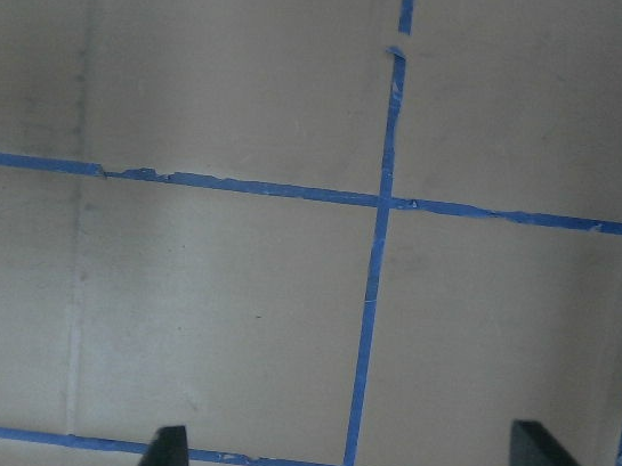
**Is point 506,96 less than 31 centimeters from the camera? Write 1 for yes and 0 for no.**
0

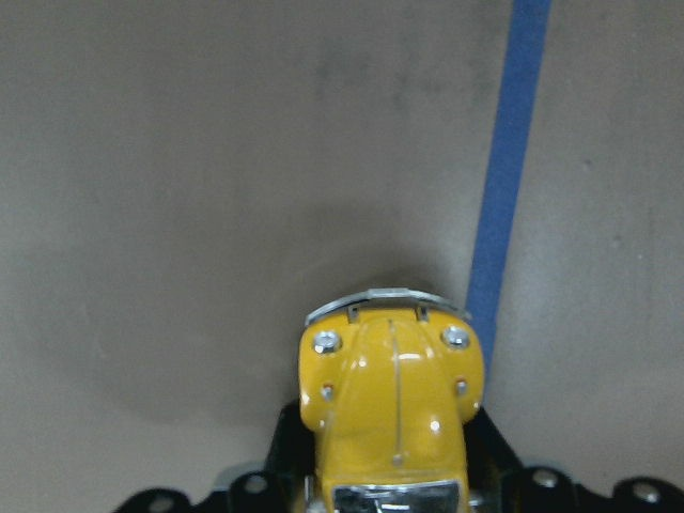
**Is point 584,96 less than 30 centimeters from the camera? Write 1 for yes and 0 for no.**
1

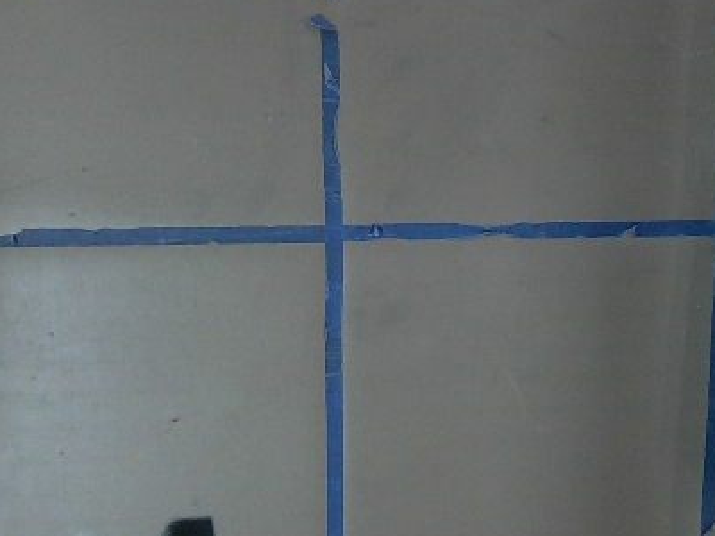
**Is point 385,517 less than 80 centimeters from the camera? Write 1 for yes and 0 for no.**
1

